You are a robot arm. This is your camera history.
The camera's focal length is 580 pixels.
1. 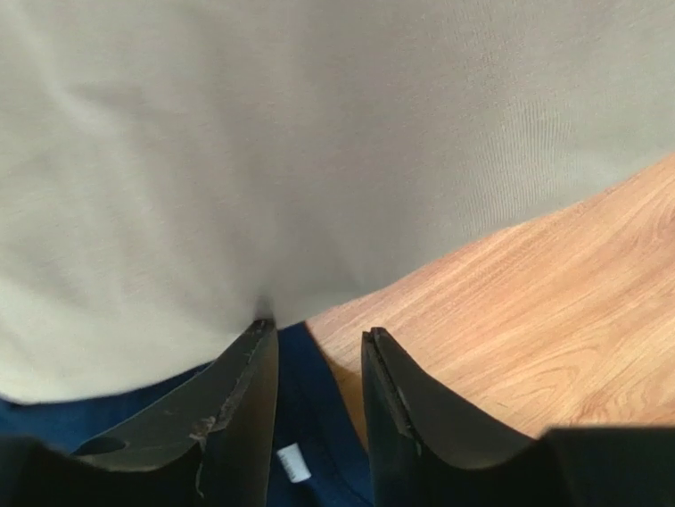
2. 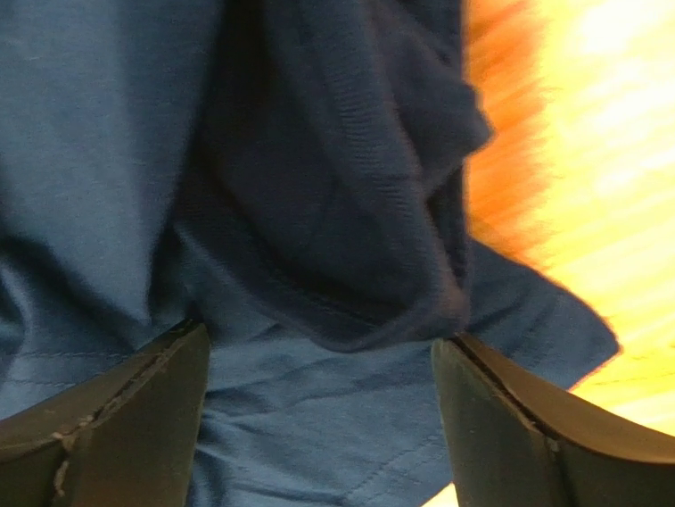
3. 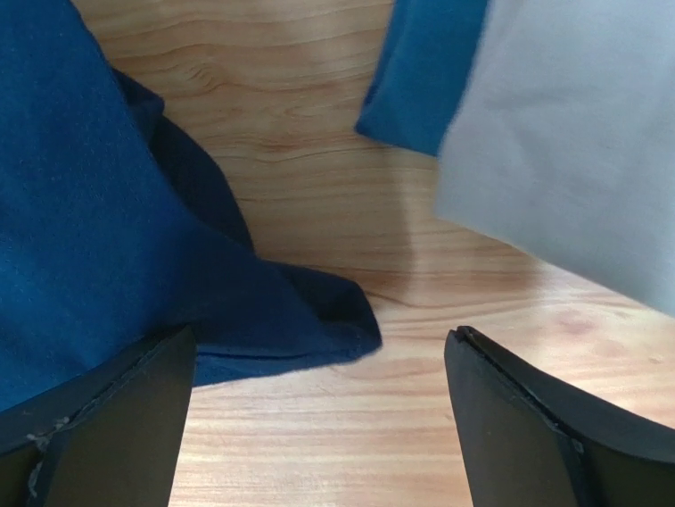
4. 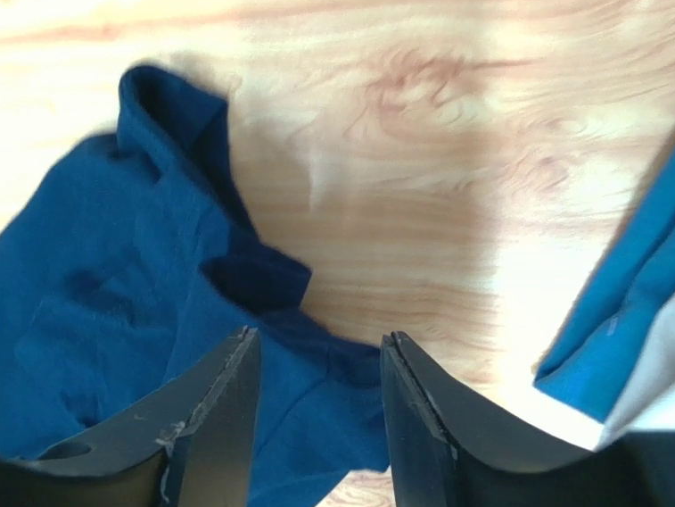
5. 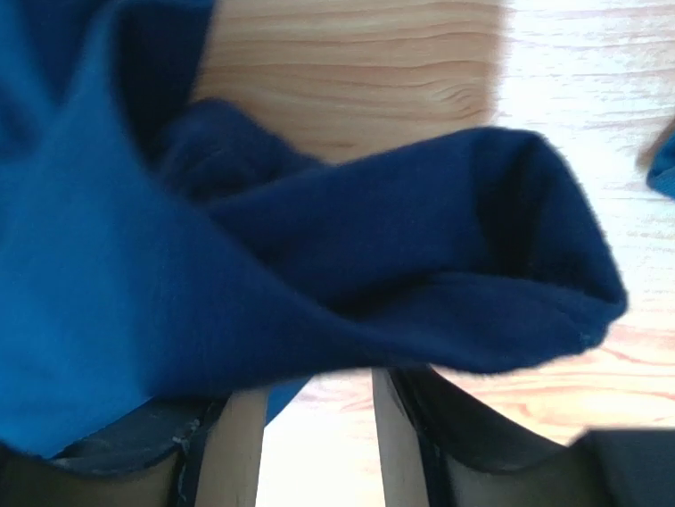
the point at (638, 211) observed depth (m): 0.14
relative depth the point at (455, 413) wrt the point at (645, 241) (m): -0.06
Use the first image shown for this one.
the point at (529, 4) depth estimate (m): 0.11
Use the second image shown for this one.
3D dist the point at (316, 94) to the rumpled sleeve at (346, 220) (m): 0.03
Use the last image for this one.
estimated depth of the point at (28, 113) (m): 0.15
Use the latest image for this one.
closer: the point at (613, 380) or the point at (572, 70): point at (572, 70)
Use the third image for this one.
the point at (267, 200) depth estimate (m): 0.17
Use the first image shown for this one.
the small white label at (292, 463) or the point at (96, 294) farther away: small white label at (292, 463)
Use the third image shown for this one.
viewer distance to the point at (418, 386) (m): 0.18
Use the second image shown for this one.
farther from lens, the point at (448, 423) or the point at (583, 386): point at (583, 386)
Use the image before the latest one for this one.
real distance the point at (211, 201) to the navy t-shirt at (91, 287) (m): 0.09
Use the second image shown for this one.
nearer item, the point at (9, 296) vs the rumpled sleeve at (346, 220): rumpled sleeve at (346, 220)
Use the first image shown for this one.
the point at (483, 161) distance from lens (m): 0.12
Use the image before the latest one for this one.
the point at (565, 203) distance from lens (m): 0.22
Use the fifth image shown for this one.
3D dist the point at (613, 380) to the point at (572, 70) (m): 0.09
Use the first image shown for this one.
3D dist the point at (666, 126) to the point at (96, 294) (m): 0.14
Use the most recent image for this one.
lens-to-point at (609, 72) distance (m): 0.13
